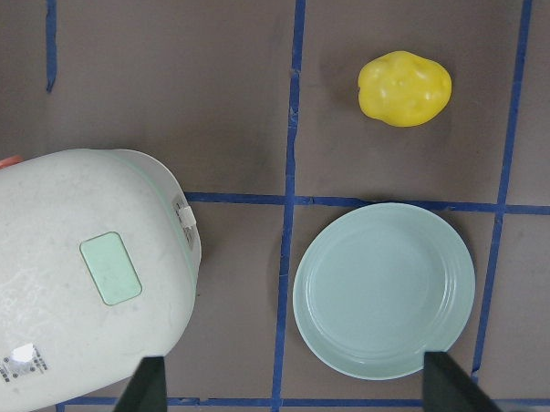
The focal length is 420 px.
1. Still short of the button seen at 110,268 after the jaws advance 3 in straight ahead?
yes
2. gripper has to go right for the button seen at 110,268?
no
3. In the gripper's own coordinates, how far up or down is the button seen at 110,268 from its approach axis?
0.5 in up
